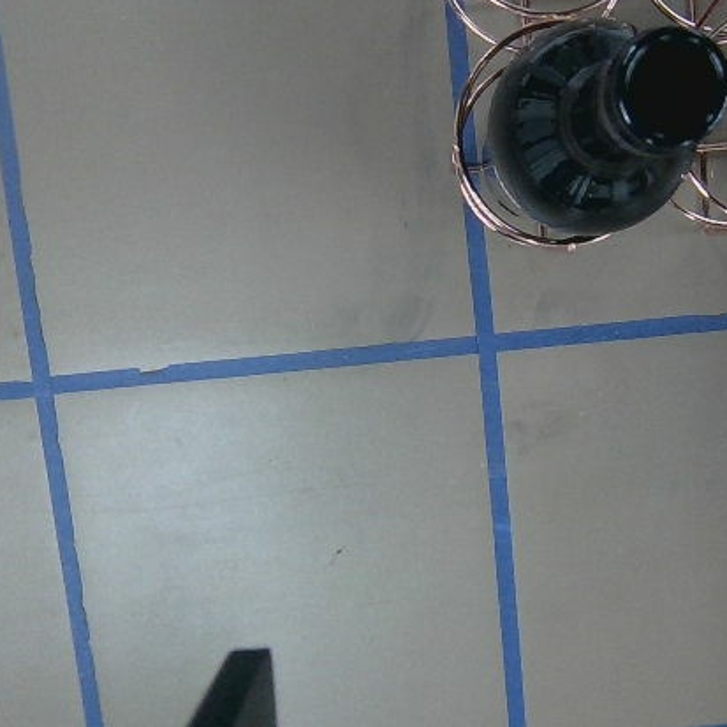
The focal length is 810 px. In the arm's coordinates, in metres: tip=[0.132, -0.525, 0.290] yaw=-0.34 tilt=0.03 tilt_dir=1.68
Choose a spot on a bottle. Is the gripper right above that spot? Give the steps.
Bottle: pixel (606, 106)
Going straight down, the gripper lands at: (486, 430)
Gap right in the picture: about 0.024 m
Gap up in the picture: about 0.115 m
Picture right, in the arm's axes = (cos(yaw), sin(yaw)) = (cos(-0.34), sin(-0.34)) = (0.943, -0.333)
Picture up, in the arm's axes = (-sin(yaw), cos(yaw)) = (0.333, 0.943)
Move = gap right * picture right + gap up * picture up = 0.024 * (0.943, -0.333) + 0.115 * (0.333, 0.943) = (0.061, 0.100) m
New position = tip + move = (0.132, -0.525) + (0.061, 0.100) = (0.193, -0.425) m
Distance to move = sqrt(0.061^2 + 0.100^2) = 0.117 m
Lined up (within 0.02 m)? 0.117 >= 0.02, so no
